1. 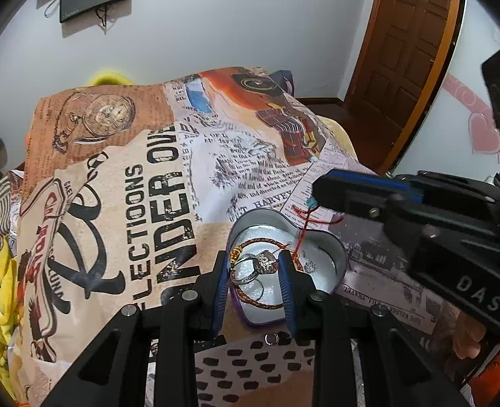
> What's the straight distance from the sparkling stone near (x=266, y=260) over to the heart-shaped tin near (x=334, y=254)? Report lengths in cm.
6.0 cm
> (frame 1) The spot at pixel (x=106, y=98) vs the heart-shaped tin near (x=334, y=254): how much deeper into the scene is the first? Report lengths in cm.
18.7 cm
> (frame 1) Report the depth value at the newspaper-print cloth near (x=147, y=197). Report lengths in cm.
20.3 cm
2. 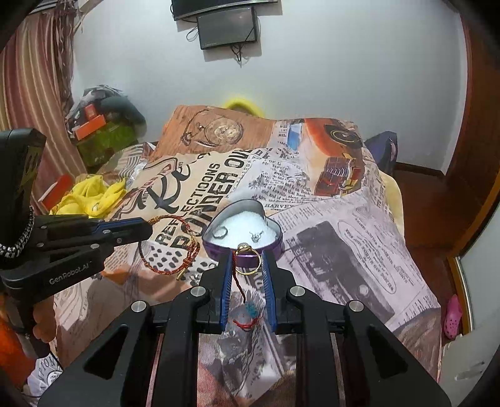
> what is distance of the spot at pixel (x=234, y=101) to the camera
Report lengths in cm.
128.4 cm
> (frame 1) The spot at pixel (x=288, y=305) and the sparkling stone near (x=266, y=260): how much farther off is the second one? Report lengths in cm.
8.1 cm
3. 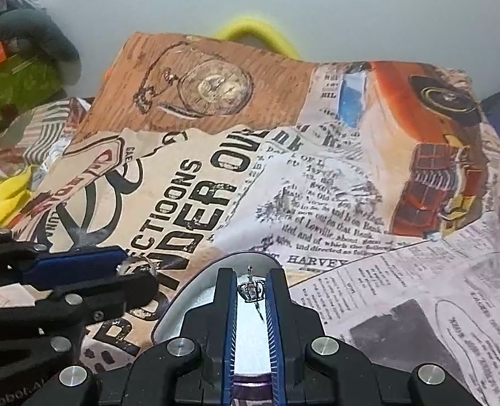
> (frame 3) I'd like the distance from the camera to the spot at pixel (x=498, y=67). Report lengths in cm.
108.6 cm
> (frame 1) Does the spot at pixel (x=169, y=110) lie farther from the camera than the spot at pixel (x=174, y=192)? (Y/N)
Y
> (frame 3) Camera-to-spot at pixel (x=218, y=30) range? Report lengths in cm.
130.1 cm
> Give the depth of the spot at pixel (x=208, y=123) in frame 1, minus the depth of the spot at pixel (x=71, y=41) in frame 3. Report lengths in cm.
-104.5 cm
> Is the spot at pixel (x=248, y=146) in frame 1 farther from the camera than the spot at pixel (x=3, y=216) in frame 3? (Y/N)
N
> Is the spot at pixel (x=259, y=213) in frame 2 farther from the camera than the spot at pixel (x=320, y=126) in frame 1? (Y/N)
N
